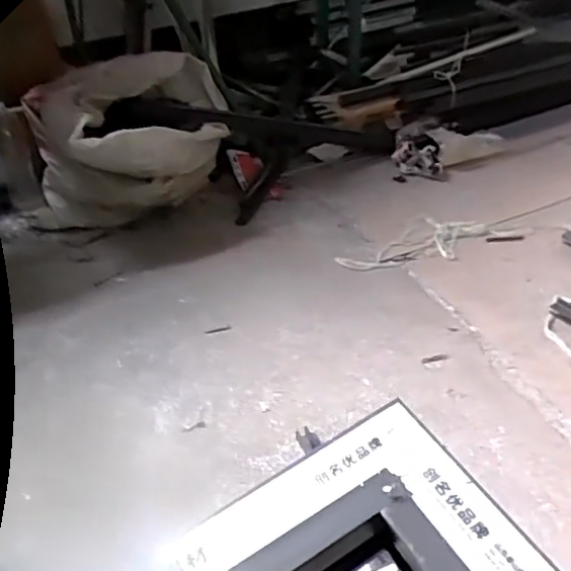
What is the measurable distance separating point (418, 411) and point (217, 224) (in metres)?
0.854

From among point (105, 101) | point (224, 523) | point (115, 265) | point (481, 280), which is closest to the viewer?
point (224, 523)

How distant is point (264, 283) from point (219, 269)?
0.145 m

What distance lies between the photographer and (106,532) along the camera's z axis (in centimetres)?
93.6

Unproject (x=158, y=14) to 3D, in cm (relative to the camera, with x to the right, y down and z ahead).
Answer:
(-53.4, -113.8, 250.2)

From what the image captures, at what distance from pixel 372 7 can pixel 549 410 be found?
2.117 metres

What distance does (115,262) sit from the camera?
1555 millimetres

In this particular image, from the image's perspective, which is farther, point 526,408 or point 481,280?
point 481,280

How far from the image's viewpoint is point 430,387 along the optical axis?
1120 millimetres

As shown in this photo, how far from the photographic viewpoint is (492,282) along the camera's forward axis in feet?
4.454

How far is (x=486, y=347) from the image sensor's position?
3.935 feet

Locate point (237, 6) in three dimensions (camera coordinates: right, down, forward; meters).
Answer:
(-0.194, -1.126, 2.403)

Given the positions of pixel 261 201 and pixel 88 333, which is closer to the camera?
pixel 88 333

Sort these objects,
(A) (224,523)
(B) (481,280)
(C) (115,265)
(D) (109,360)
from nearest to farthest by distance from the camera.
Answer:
1. (A) (224,523)
2. (D) (109,360)
3. (B) (481,280)
4. (C) (115,265)

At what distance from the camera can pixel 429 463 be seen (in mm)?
451

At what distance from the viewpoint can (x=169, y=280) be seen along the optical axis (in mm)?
1458

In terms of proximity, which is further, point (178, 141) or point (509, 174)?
point (509, 174)

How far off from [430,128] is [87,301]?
3.976 ft

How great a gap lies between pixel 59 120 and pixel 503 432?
1221mm

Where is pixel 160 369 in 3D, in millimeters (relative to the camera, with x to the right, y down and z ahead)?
(-252, 168, 1200)

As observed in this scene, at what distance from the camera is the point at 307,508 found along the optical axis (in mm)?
444

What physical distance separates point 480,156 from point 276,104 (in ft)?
2.725

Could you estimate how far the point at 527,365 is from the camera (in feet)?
3.752
